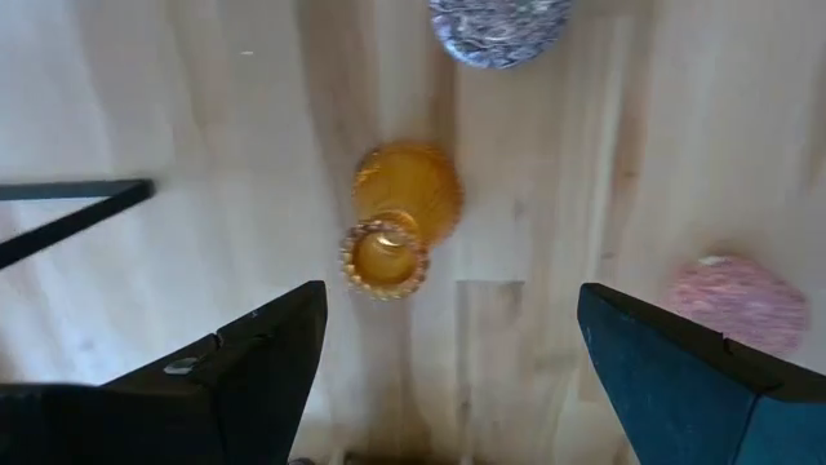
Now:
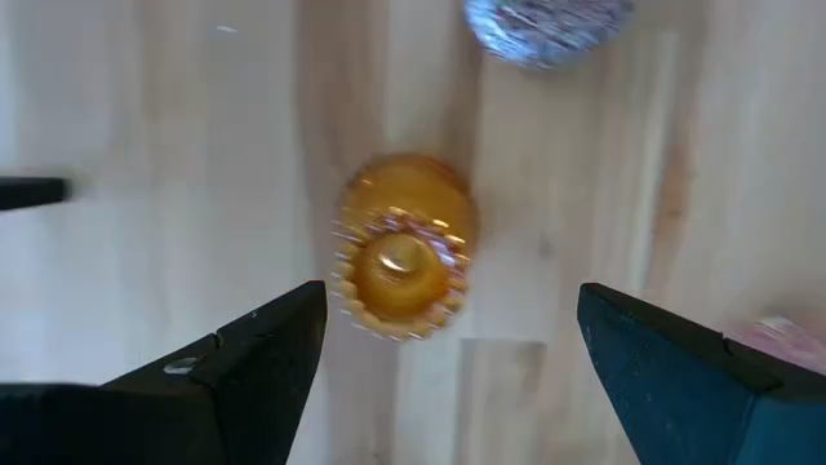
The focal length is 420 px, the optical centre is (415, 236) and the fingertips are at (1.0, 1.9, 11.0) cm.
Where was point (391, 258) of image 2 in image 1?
[384, 238]
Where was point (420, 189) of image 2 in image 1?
[409, 174]
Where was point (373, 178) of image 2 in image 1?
[377, 165]
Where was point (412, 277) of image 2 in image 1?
[399, 251]
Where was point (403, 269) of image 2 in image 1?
[394, 244]
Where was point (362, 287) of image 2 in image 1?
[359, 267]
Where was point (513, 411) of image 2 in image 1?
[501, 332]
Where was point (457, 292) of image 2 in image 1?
[421, 268]
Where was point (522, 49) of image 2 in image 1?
[478, 64]
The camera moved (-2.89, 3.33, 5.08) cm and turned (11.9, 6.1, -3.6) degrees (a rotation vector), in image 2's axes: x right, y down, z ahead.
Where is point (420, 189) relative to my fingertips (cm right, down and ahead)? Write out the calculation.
Match in image 1: (409, 174)
Lens distortion: small
Corrected for the turn = (409, 174) rotated by (-11.9, -6.1, 3.6) degrees = (365, 260)
Shift in y = 260 - 189 = 71 px
Pixels from centre = 260 - 236 = 24 px
Depth = (focal length * move down - pixels from centre * move ahead) / shift = (420 * 3.33 - 24 * 5.08) / 71 = (1398.6 - 121.92) / 71 = 1276.68 / 71 = 18.0 cm
Right of the camera = (x - centre x) * depth / focal length = (420 - 415) * 18.0 / 420 = 0.2 cm
Down from the camera = (y - centre y) * depth / focal length = (189 - 236) * 18.0 / 420 = -2.0 cm
From the fingertips = (right, down, depth) - fingertips = (0.2, -2.0, 18.0) - (1.0, 1.9, 11.0) = (-0.8, -3.9, 7.0) cm
Would the fingertips close on that exact spot? no
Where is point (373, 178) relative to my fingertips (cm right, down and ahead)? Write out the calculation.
Match in image 1: (377, 165)
Lens distortion: small
Corrected for the turn = (377, 165) rotated by (-11.9, -6.1, 3.6) degrees = (334, 249)
Shift in y = 249 - 178 = 71 px
Pixels from centre = 249 - 236 = 13 px
Depth = (focal length * move down - pixels from centre * move ahead) / shift = (420 * 3.33 - 13 * 5.08) / 71 = (1398.6 - 66.04) / 71 = 1332.56 / 71 = 18.8 cm
Right of the camera = (x - centre x) * depth / focal length = (373 - 415) * 18.8 / 420 = -1.9 cm
Down from the camera = (y - centre y) * depth / focal length = (178 - 236) * 18.8 / 420 = -2.6 cm
From the fingertips = (right, down, depth) - fingertips = (-1.9, -2.6, 18.8) - (1.0, 1.9, 11.0) = (-2.9, -4.5, 7.8) cm
Would the fingertips close on that exact spot? no
